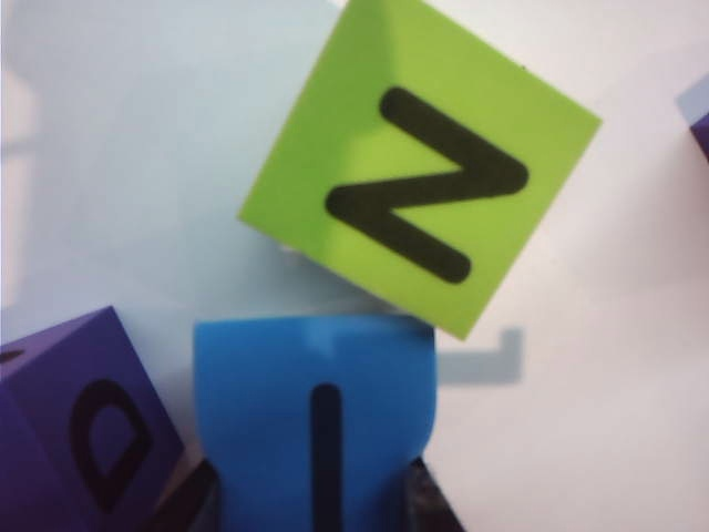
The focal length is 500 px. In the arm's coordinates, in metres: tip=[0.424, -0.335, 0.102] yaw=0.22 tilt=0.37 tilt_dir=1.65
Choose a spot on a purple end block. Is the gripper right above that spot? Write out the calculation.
Purple end block: pixel (92, 446)
Going straight down, the gripper lands at: (316, 455)
Error right in the picture ≈ -0.049 m
Error up in the picture ≈ -0.005 m
Picture right, in the arm's axes = (cos(yaw), sin(yaw)) = (cos(0.22), sin(0.22)) = (0.976, 0.218)
Picture up, in the arm's axes = (-sin(yaw), cos(yaw)) = (-0.218, 0.976)
Move = error right × picture right + error up × picture up = -0.049 × (0.976, 0.218) + (-0.005) × (-0.218, 0.976) = (-0.047, -0.016) m
Goal = tip + move = (0.424, -0.335) + (-0.047, -0.016) = (0.377, -0.351) m
Distance to move = √((-0.047)² + (-0.016)²) = 0.050 m
Lined up (within 0.02 m)? 0.050 ≥ 0.02, so no
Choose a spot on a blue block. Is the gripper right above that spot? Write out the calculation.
Blue block: pixel (316, 407)
Going straight down, the gripper lands at: (316, 455)
Error right in the picture ≈ 0.000 m
Error up in the picture ≈ 0.009 m
Picture right, in the arm's axes = (cos(yaw), sin(yaw)) = (cos(0.22), sin(0.22)) = (0.976, 0.218)
Picture up, in the arm's axes = (-sin(yaw), cos(yaw)) = (-0.218, 0.976)
Move = error right × picture right + error up × picture up = 0.000 × (0.976, 0.218) + 0.009 × (-0.218, 0.976) = (-0.002, 0.009) m
Goal = tip + move = (0.424, -0.335) + (-0.002, 0.009) = (0.422, -0.326) m
Distance to move = √((-0.002)² + 0.009²) = 0.009 m
Lined up (within 0.02 m)? 0.009 < 0.02, so yes
